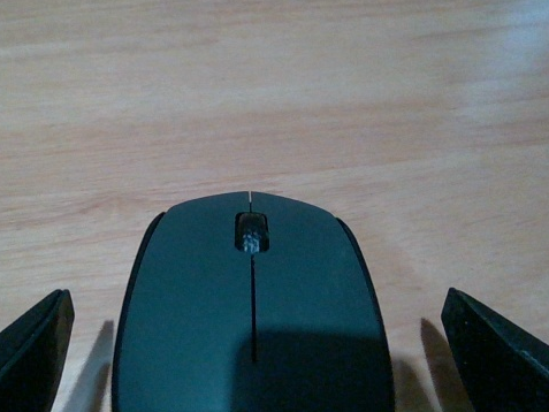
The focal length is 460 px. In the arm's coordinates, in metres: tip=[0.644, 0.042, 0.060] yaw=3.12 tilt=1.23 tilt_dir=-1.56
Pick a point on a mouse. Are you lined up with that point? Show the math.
Mouse: at (251, 341)
Spot straight below the gripper: (245, 303)
Offset right in the image ≈ 0.000 m
Offset up in the image ≈ -0.012 m
Image right, in the arm's axes = (cos(yaw), sin(yaw)) = (cos(3.12), sin(3.12)) = (-1.000, 0.022)
Image up, in the arm's axes = (-sin(yaw), cos(yaw)) = (-0.022, -1.000)
Move = offset right * image right + offset up * image up = 0.000 * (-1.000, 0.022) + (-0.012) * (-0.022, -1.000) = (0.000, 0.012) m
New position = tip + move = (0.644, 0.042) + (0.000, 0.012) = (0.644, 0.054) m
Length of the move = sqrt(0.000^2 + 0.012^2) = 0.012 m
Lined up (within 0.02 m)? 0.012 < 0.02, so yes
